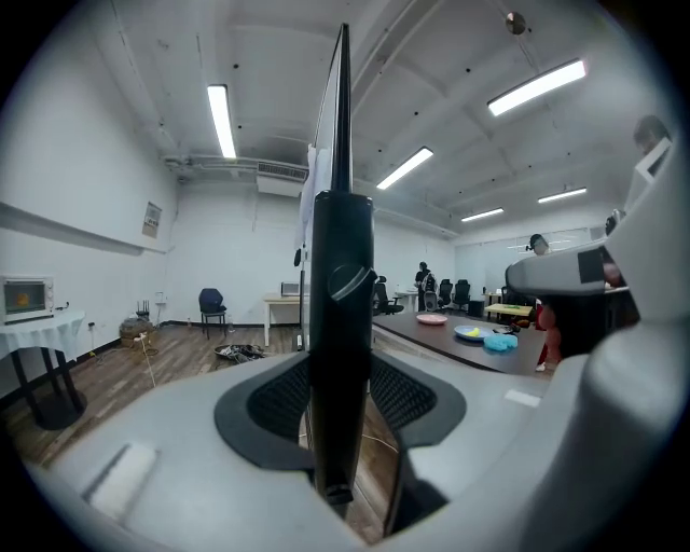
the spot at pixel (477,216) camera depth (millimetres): 3507
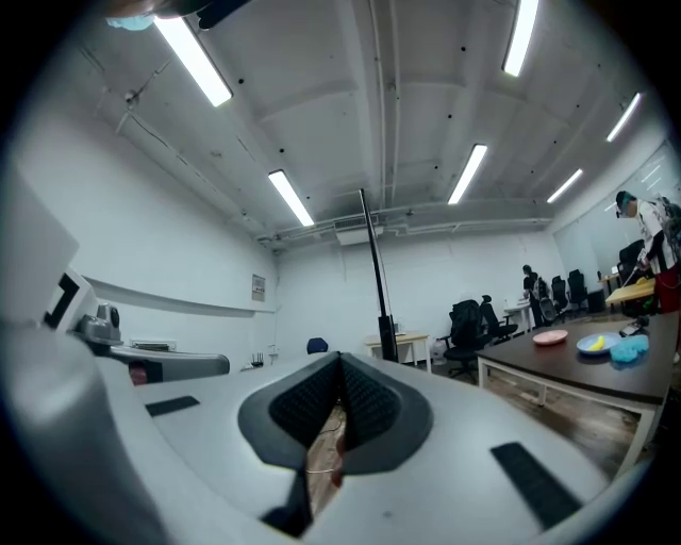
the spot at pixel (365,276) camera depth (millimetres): 3523
